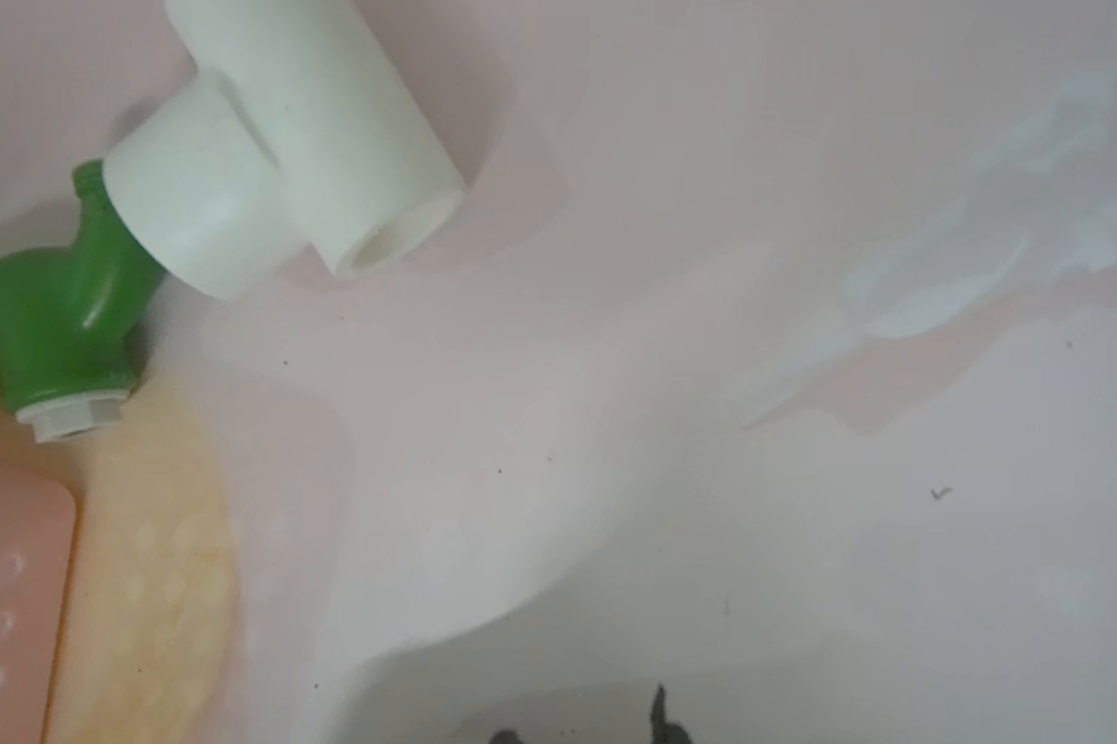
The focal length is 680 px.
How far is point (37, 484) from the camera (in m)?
0.179
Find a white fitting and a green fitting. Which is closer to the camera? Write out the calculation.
White fitting: at (291, 153), depth ≈ 13.3 cm
Green fitting: at (41, 317), depth ≈ 16.1 cm
Depths: 13.3 < 16.1
Answer: white fitting
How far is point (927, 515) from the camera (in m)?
0.158
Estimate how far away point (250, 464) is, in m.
0.181
